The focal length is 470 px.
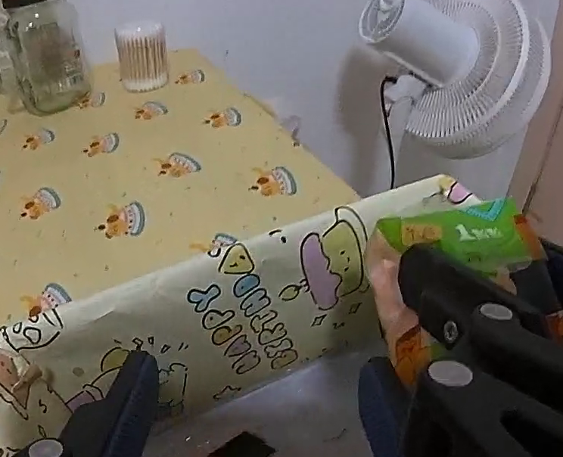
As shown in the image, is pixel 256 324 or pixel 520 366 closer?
pixel 520 366

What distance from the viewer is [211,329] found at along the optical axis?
0.537ft

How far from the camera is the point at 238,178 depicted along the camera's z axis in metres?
0.36

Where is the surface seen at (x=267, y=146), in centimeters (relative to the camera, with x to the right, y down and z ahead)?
(-1.2, -7.1, 40.0)

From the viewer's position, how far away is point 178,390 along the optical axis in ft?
0.57

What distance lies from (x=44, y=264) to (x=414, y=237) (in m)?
0.25

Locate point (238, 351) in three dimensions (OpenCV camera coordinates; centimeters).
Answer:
(-1.7, 4.8, 17.8)

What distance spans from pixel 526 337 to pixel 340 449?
0.455 feet

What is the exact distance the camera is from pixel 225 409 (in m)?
0.20

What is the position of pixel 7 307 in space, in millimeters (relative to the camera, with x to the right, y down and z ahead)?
(-173, 50, 257)

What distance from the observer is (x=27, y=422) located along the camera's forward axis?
0.376ft

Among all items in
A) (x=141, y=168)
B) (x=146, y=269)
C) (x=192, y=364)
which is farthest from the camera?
(x=141, y=168)

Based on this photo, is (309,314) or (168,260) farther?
(168,260)

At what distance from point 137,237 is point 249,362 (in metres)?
0.16

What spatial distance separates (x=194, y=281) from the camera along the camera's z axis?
0.15 metres

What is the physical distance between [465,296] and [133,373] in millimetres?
79

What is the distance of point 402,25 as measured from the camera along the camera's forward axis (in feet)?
1.80

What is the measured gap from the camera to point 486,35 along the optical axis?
1.925ft

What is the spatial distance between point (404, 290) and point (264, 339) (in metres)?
0.08

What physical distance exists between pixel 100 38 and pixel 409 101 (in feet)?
1.47

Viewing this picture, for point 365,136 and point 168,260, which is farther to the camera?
point 365,136

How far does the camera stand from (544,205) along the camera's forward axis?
3.687 feet

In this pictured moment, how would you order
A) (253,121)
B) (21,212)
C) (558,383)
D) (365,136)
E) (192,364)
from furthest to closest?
(365,136), (253,121), (21,212), (192,364), (558,383)
